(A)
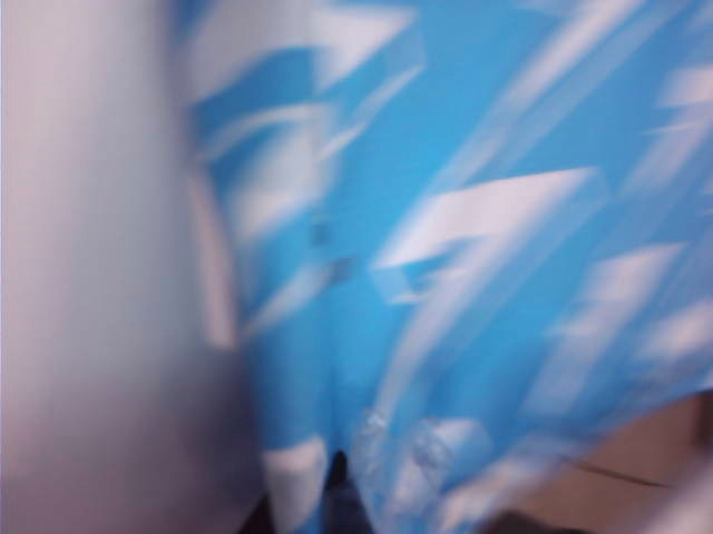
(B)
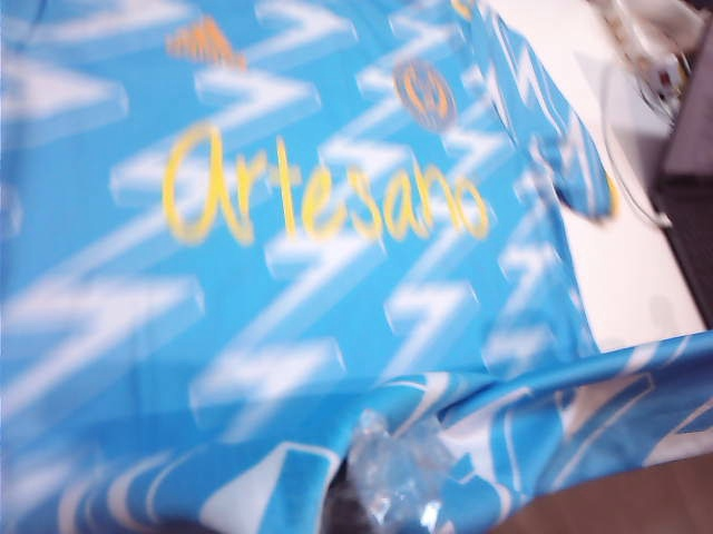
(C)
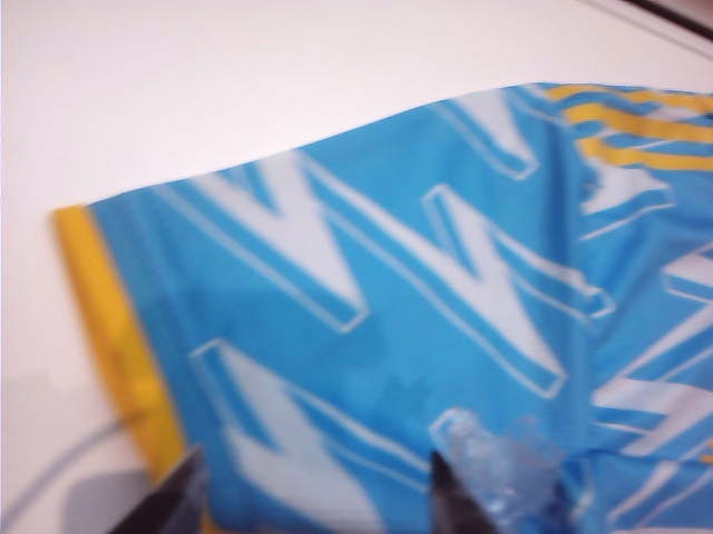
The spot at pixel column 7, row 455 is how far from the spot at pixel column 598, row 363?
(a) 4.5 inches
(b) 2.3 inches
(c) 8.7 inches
c
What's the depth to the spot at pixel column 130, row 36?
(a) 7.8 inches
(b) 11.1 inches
a
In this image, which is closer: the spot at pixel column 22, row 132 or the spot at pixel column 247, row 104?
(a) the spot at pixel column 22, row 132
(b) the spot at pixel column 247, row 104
a
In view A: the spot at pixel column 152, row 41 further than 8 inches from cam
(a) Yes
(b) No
b
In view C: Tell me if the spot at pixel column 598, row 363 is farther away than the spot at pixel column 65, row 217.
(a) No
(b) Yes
b
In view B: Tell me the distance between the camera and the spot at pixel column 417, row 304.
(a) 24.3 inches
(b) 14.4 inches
b
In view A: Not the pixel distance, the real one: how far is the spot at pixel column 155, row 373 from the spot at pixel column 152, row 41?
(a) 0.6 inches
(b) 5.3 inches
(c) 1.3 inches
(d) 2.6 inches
d
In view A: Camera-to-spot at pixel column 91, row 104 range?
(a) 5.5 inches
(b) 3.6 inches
b
